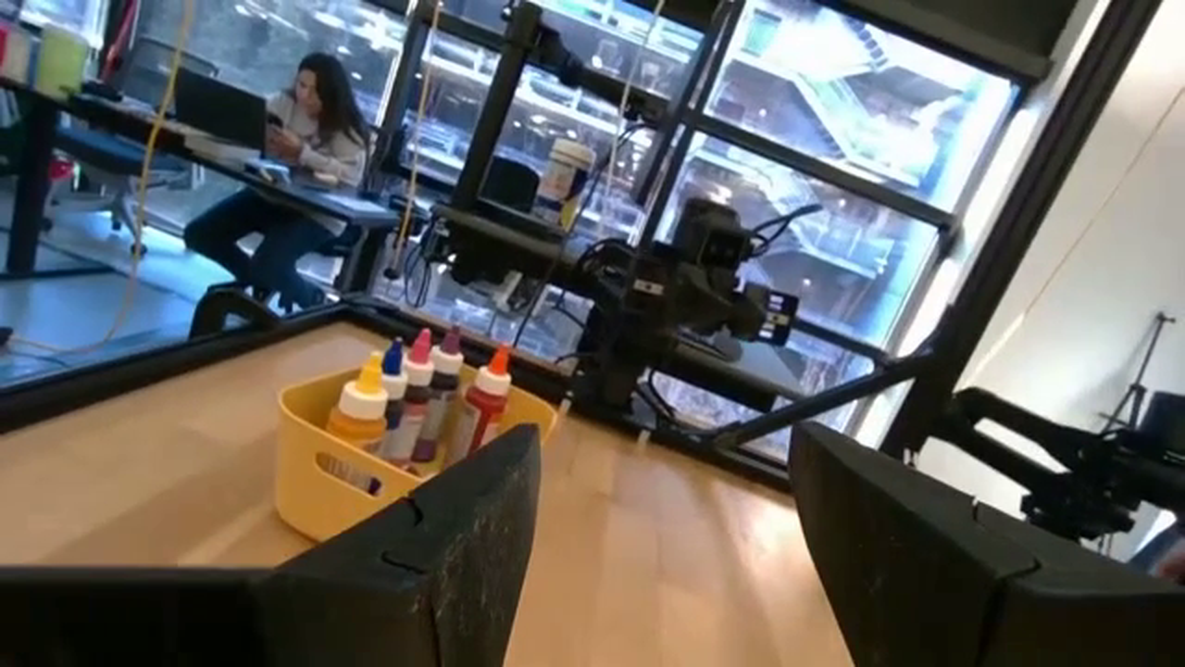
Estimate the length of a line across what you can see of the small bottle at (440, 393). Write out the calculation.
Actual span ≈ 11.3 cm
Endpoints: (428, 460), (453, 329)
Span in pixels = √((453 − 428)² + (460 − 329)²) = 133 px
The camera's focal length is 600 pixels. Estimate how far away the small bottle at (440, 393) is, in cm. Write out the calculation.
Depth = focal length × actual span ÷ span in pixels = 600 × 11.3 ÷ 133 = 51.0 cm
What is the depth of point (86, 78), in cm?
201.2
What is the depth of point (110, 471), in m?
0.363
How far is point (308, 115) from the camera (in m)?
2.564
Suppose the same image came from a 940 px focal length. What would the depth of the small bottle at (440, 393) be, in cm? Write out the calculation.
Depth = focal length × actual span ÷ span in pixels = 940 × 11.3 ÷ 133 = 79.9 cm
